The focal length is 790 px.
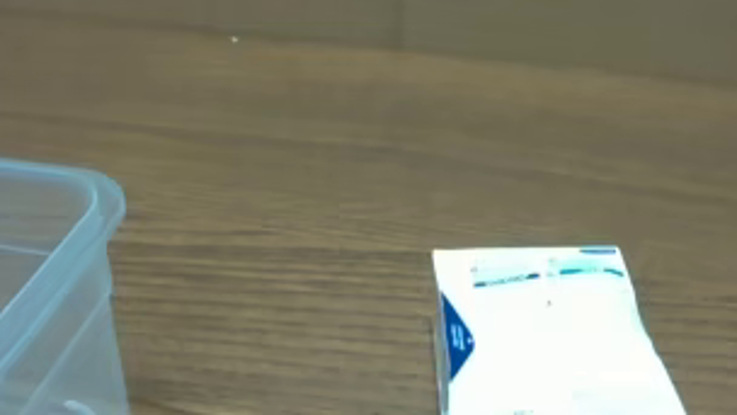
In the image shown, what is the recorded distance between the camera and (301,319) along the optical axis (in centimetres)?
35.0

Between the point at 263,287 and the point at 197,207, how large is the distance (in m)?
0.079

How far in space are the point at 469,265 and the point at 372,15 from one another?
32.2 cm

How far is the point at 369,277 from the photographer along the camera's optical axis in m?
0.375

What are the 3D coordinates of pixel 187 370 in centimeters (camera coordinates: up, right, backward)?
(-6.7, -7.4, -32.3)

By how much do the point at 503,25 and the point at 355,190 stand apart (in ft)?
0.706

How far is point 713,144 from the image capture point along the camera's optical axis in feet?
1.616

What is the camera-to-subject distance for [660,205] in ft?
1.415

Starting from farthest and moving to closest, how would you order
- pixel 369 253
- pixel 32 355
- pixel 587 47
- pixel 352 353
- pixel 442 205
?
pixel 587 47, pixel 442 205, pixel 369 253, pixel 352 353, pixel 32 355

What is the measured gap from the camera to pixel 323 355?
0.330m

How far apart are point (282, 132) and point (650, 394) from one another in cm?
29.9

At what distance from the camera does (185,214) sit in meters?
0.417

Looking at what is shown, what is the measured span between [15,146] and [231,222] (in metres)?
0.154

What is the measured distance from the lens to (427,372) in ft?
1.057

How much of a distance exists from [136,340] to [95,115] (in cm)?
21.9

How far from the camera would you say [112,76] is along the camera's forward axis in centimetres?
55.7

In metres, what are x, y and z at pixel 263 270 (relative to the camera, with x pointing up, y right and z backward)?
(-0.031, -0.050, -0.378)

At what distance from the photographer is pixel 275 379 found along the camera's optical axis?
318 mm

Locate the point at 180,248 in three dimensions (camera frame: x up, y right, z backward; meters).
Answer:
(-0.021, -0.092, -0.392)

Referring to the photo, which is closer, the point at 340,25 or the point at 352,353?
the point at 352,353

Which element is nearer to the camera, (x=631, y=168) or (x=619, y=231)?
(x=619, y=231)

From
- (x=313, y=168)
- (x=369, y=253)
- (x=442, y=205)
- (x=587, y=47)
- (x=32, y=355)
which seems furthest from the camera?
(x=587, y=47)

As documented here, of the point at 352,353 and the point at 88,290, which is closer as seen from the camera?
the point at 88,290
